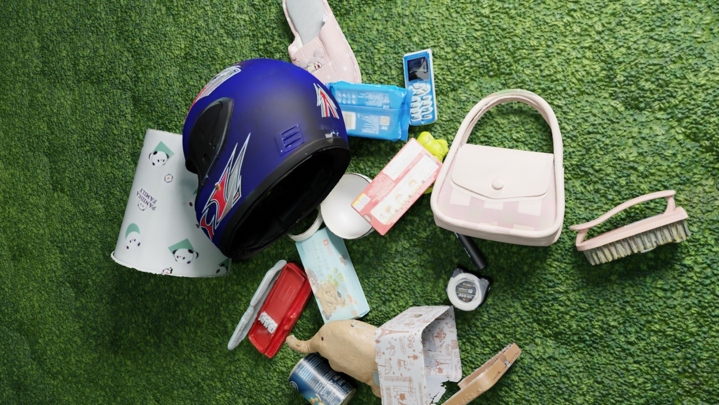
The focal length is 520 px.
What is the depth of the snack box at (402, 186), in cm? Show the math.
Endpoints: (429, 152), (366, 220)
True size ≈ 15.3 cm
Apparent size = √((429 − 366)² + (220 − 152)²) = 93 px
Depth = focal length × true size ÷ apparent size = 520 × 15.3 ÷ 93 = 85.5 cm
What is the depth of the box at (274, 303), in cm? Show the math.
Endpoints: (282, 260), (233, 349)
True size ≈ 19.6 cm
Apparent size = √((282 − 233)² + (349 − 260)²) = 102 px
Depth = focal length × true size ÷ apparent size = 520 × 19.6 ÷ 102 = 99.9 cm
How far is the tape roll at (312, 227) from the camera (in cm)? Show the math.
Endpoints: (290, 238), (321, 210)
True size ≈ 7.9 cm
Apparent size = √((321 − 290)² + (238 − 210)²) = 42 px
Depth = focal length × true size ÷ apparent size = 520 × 7.9 ÷ 42 = 97.8 cm
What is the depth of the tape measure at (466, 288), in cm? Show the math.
Endpoints: (448, 283), (486, 298)
True size ≈ 6.8 cm
Apparent size = √((486 − 448)² + (298 − 283)²) = 41 px
Depth = focal length × true size ÷ apparent size = 520 × 6.8 ÷ 41 = 86.2 cm
